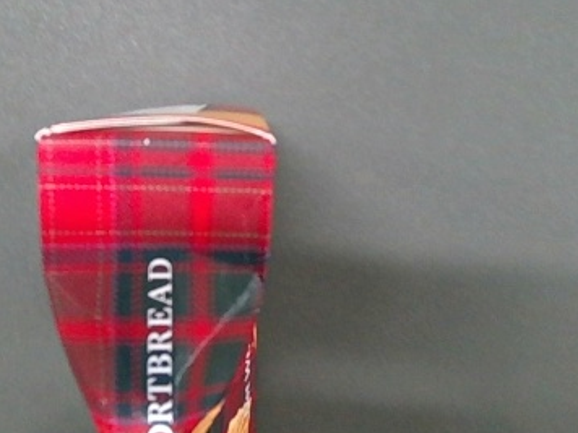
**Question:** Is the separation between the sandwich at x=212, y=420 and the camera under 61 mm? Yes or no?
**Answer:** no sandwich in this image

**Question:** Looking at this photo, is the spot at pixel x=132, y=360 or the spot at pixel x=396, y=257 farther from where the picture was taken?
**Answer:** spot at pixel x=396, y=257

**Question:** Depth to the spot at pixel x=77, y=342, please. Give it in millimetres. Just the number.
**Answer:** 108

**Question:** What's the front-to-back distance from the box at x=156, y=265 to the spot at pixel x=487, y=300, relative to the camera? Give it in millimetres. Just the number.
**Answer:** 121

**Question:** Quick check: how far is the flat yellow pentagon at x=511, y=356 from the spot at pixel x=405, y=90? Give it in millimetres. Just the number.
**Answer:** flat yellow pentagon not visible

